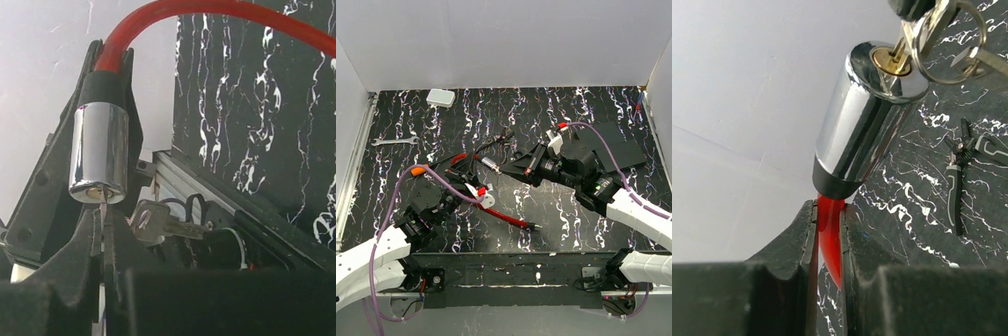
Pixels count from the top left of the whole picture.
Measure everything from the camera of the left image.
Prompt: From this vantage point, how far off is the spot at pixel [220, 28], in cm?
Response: That's 55.1 cm.

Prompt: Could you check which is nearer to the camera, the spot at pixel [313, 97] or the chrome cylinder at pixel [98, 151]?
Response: Should be the chrome cylinder at pixel [98, 151].

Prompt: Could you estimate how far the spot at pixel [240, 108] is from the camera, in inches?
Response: I'd say 20.8 in.

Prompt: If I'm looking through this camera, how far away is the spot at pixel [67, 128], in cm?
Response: 20.2 cm.

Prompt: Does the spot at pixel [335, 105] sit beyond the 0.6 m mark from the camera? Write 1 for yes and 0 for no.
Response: 0

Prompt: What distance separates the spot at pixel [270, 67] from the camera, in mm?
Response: Around 464 mm.

